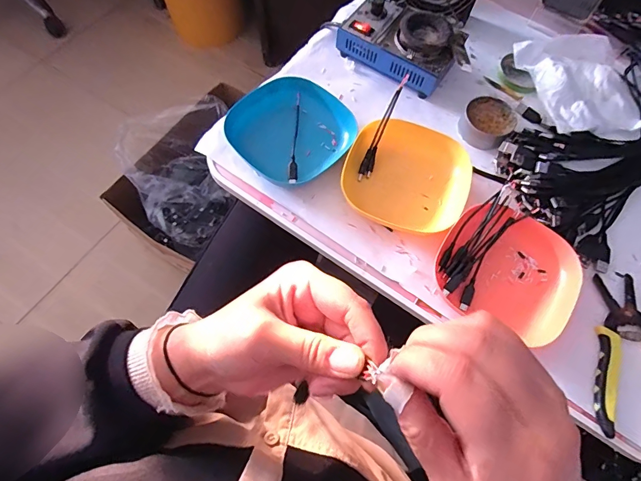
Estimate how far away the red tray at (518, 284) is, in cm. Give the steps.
Edge pixels: (443, 241), (575, 305)
Actual span ~ 15.7 cm
Span in pixels = sqrt((575 - 443)**2 + (305 - 241)**2) = 147 px
Focal length ~ 390 px
Depth = focal length * actual span / span in pixels = 390 * 15.7 / 147 = 41.7 cm
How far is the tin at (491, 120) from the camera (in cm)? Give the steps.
Edge pixels: (505, 101), (467, 143)
Actual span ~ 7.2 cm
Span in pixels = sqrt((505 - 467)**2 + (143 - 101)**2) = 57 px
Depth = focal length * actual span / span in pixels = 390 * 7.2 / 57 = 49.3 cm
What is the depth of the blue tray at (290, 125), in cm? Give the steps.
Edge pixels: (251, 91), (329, 168)
Actual span ~ 13.3 cm
Span in pixels = sqrt((329 - 251)**2 + (168 - 91)**2) = 110 px
Depth = focal length * actual span / span in pixels = 390 * 13.3 / 110 = 47.2 cm
